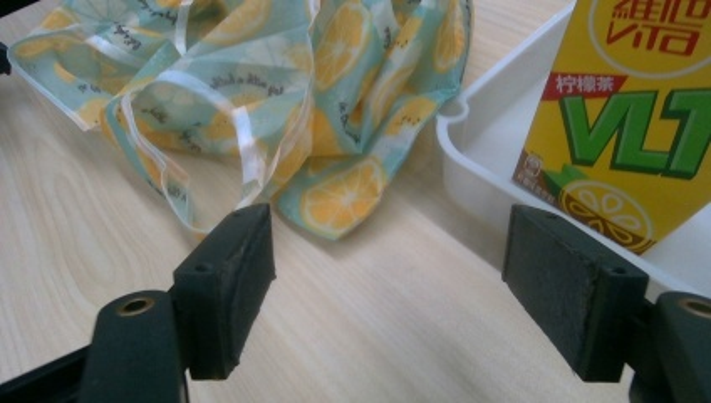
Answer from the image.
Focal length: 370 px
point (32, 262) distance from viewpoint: 20.6 centimetres
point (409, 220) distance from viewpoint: 18.6 centimetres
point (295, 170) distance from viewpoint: 18.6 centimetres
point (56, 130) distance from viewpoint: 27.3 centimetres
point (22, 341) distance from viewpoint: 17.9 centimetres
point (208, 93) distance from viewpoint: 19.4 centimetres
